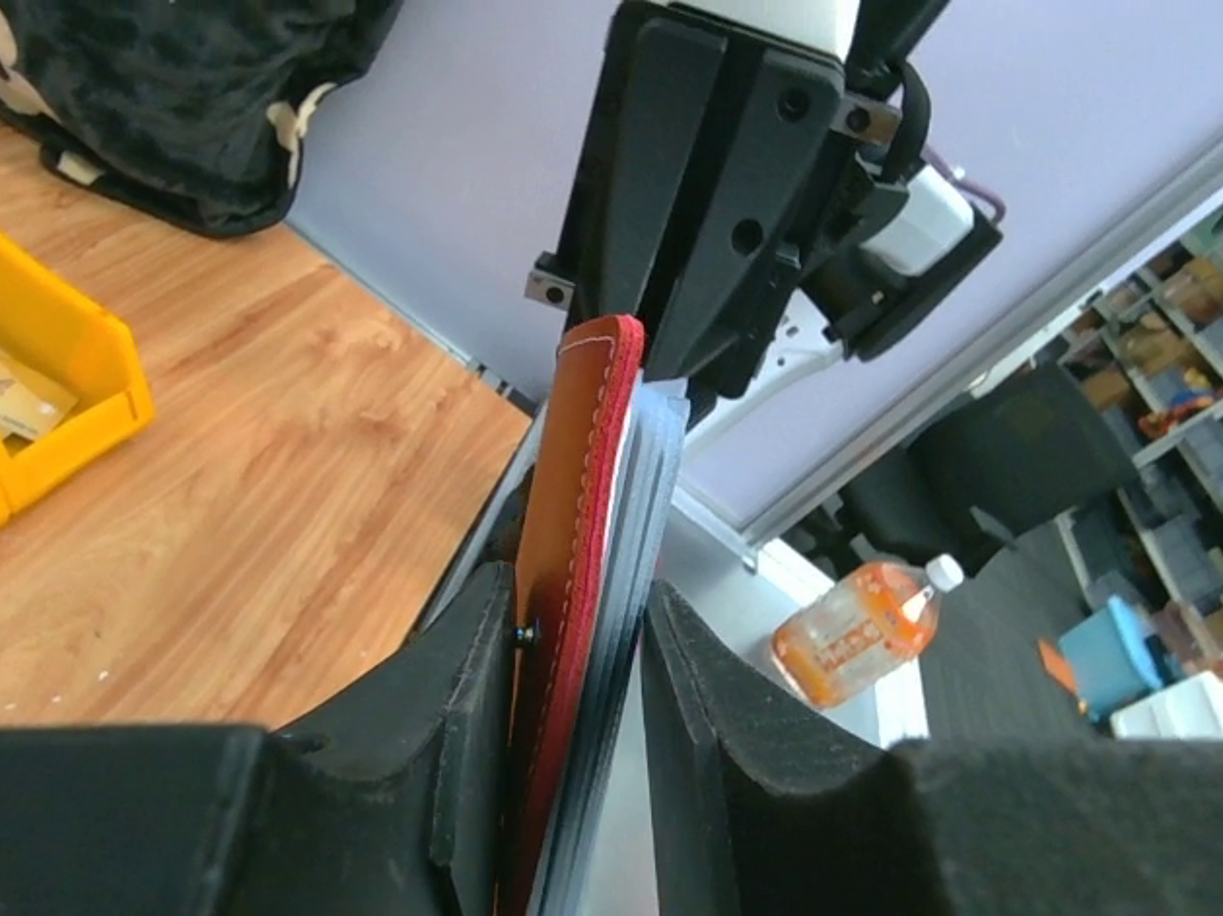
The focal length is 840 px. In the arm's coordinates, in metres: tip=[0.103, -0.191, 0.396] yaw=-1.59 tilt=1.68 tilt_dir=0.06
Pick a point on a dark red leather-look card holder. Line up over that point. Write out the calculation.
Dark red leather-look card holder: at (599, 354)
Where the gripper would land: below the image
Gap right in the image: about -0.022 m
Gap up in the image: about 0.008 m
Image right, in the arm's axes = (cos(yaw), sin(yaw)) = (cos(-1.59), sin(-1.59)) = (-0.019, -1.000)
Image up, in the arm's axes = (-sin(yaw), cos(yaw)) = (1.000, -0.019)
Move = gap right * image right + gap up * image up = -0.022 * (-0.019, -1.000) + 0.008 * (1.000, -0.019) = (0.008, 0.022) m
Target = tip + move = (0.103, -0.191) + (0.008, 0.022) = (0.111, -0.169) m
Distance to move = sqrt(0.008^2 + 0.022^2) = 0.023 m
Already lined up (within 0.02 m)? 0.023 >= 0.02, so no
